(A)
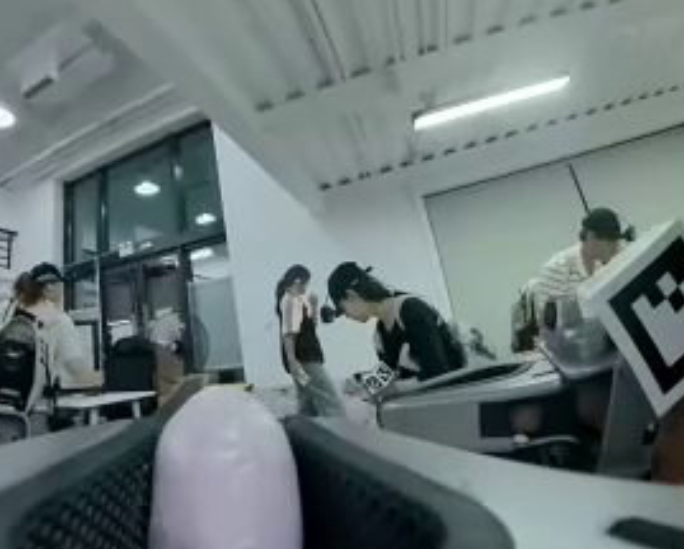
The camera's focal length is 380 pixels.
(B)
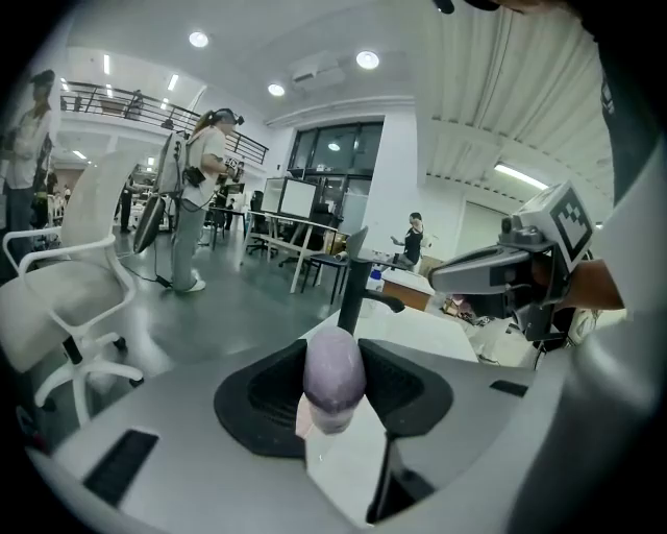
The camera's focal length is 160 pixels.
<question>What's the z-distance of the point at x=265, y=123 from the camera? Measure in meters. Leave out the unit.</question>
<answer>4.77</answer>
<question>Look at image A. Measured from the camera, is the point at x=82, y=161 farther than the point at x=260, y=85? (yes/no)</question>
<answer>yes</answer>
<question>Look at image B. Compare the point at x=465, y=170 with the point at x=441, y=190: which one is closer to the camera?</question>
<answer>point at x=465, y=170</answer>
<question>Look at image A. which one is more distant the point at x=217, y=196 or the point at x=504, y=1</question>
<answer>point at x=217, y=196</answer>
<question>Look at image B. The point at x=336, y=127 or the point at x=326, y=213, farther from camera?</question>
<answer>point at x=336, y=127</answer>
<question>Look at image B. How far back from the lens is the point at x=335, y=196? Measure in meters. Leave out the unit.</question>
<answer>4.70</answer>
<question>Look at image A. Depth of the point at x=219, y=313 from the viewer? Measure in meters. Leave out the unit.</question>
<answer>4.92</answer>
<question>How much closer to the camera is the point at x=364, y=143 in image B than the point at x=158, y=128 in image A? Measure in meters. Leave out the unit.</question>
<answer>0.96</answer>
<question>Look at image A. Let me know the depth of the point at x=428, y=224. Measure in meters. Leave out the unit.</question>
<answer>4.31</answer>
